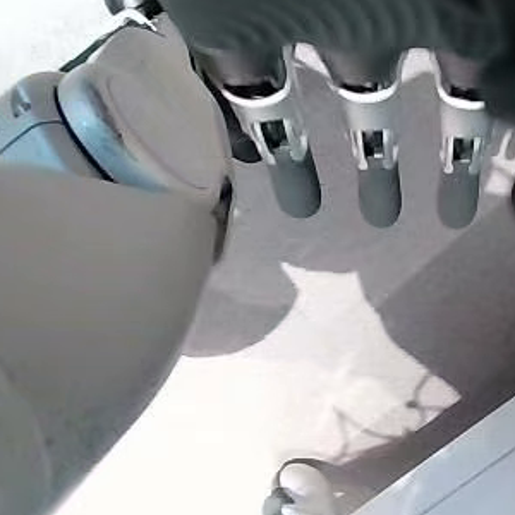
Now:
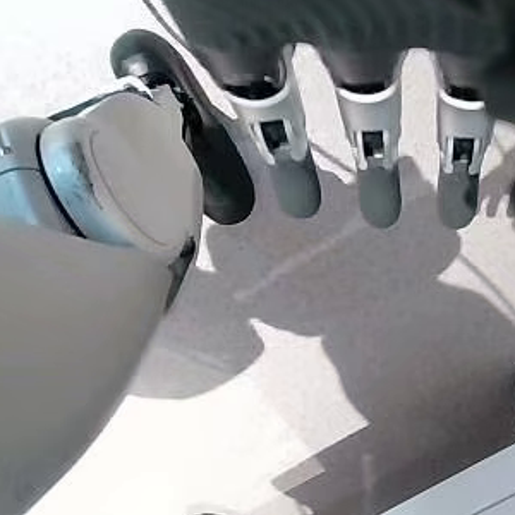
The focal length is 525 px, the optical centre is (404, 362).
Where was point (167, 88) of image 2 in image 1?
[165, 16]
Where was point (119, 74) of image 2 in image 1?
[115, 10]
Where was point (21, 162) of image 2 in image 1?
moved
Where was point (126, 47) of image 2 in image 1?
out of view
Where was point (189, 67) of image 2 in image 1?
out of view
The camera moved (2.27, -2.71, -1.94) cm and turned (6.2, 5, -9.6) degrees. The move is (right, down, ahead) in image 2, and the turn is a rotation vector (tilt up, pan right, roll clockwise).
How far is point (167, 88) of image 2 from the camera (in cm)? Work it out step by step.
Match in image 1: (165, 16)
Lens distortion: too large to triangulate
Depth: about 46.3 cm
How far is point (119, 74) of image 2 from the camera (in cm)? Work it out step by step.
Match in image 1: (115, 10)
Lens distortion: too large to triangulate
Depth: about 49.0 cm
